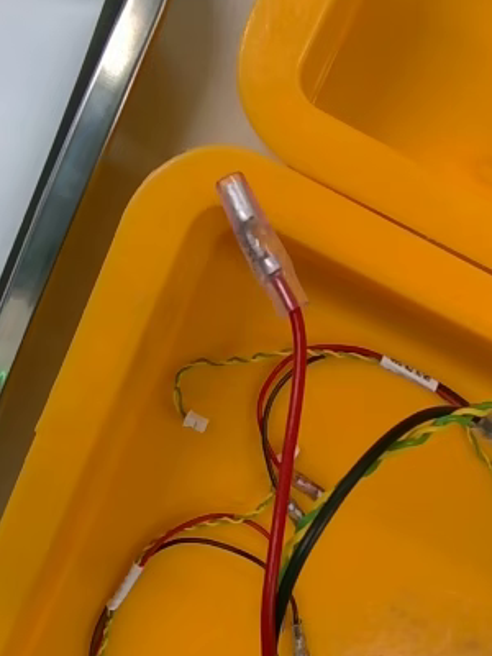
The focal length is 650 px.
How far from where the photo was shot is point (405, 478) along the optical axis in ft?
0.799

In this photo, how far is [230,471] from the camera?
24.6 centimetres

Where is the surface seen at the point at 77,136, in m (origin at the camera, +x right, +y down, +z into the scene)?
(-0.050, -0.057, 0.202)

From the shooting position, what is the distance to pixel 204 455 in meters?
0.245

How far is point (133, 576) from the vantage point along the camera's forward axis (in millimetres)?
250

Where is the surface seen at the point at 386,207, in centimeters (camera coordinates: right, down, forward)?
(3.6, -3.0, 16.8)

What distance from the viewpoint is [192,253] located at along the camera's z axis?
178 millimetres

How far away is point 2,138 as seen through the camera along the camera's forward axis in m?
0.231

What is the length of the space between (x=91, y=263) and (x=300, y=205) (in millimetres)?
102

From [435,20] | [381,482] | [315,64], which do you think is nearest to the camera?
[315,64]

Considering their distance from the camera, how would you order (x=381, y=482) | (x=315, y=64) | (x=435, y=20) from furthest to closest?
1. (x=381, y=482)
2. (x=435, y=20)
3. (x=315, y=64)

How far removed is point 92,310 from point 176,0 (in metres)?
0.118

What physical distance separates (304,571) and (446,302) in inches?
5.33

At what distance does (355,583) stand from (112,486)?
0.104 m

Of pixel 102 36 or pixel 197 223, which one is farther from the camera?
pixel 102 36

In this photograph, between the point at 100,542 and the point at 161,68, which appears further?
the point at 100,542

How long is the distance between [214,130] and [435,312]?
0.353ft

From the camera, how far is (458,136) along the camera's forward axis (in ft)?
0.742

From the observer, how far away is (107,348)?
0.175 meters

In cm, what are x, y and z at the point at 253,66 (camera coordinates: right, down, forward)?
(0.2, -6.3, 16.3)

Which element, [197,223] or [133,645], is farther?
[133,645]

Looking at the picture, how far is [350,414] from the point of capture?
24.1cm
